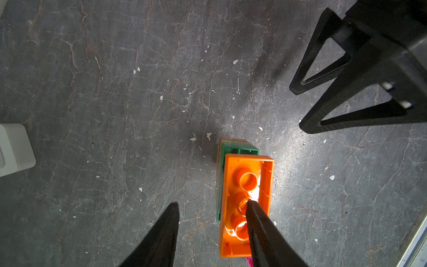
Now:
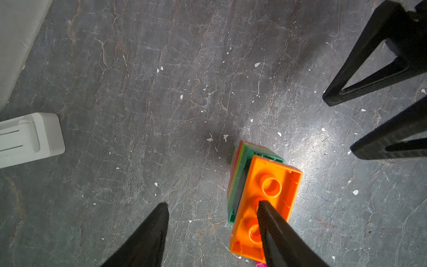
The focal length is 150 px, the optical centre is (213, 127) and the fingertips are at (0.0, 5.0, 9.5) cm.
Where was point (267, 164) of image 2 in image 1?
[240, 160]
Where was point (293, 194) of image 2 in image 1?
[269, 183]
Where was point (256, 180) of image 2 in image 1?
[233, 176]
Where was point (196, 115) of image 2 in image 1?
[178, 116]
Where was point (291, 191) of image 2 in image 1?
[267, 180]
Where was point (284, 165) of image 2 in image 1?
[258, 157]
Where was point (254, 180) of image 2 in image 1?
[232, 177]
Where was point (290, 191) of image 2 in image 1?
[266, 180]
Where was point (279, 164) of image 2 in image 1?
[252, 157]
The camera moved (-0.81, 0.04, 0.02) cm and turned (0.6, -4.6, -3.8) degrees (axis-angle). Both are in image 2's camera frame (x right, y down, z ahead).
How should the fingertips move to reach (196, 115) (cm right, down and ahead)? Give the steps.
Match in image 1: (178, 116)
Lens distortion: small
Corrected for the turn = (178, 116) rotated by (-0.6, 4.6, 3.8) degrees = (191, 116)
Parallax in x = 191 - 196 = -5 px, too small to triangulate
Depth ~ 23.2 cm
Right of the camera ~ -2.6 cm
Down from the camera ~ -1.7 cm
Offset = (right, down, depth) - fingertips = (-2.6, -1.7, 23.2) - (0.0, 5.0, 9.5) = (-2.6, -6.7, 13.7) cm
Is that point where the fingertips would close? no
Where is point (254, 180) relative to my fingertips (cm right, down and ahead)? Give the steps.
Match in image 1: (232, 177)
Lens distortion: small
Corrected for the turn = (232, 177) rotated by (-0.6, 4.6, 3.8) degrees = (241, 181)
Parallax in x = 241 - 254 = -13 px
Pixels from centre = 241 - 213 = 28 px
Depth = (focal length * move right - pixels from centre * move ahead) / parallax = (150 * (-0.81) - 28 * 0.02) / (-13) = (-121.5 - 0.56) / (-13) = -122.06 / (-13) = 9.4 cm
Right of the camera ~ 2.6 cm
Down from the camera ~ 3.1 cm
Offset = (right, down, depth) - fingertips = (2.6, 3.1, 9.4) - (0.0, 5.0, 9.5) = (2.6, -1.9, -0.1) cm
Is that point where the fingertips would close? maybe
